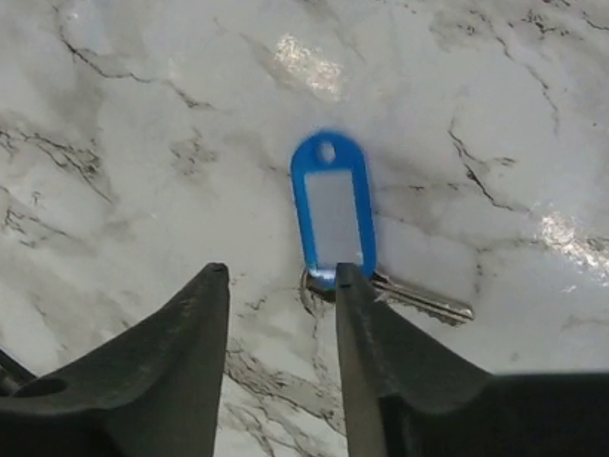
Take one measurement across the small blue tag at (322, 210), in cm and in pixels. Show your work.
Real size ≈ 2.3 cm
Endpoints: (297, 214), (370, 203)
Size in pixels = sqrt((370 - 297)^2 + (214 - 203)^2) = 74 px
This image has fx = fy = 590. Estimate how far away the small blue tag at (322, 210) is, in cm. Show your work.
Depth = focal length * real size / size in pixels = 590 * 2.3 / 74 = 18.3 cm
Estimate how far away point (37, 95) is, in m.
0.199
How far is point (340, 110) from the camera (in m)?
0.168
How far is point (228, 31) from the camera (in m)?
0.169
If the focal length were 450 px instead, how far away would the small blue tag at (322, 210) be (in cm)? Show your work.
Depth = focal length * real size / size in pixels = 450 * 2.3 / 74 = 14.0 cm
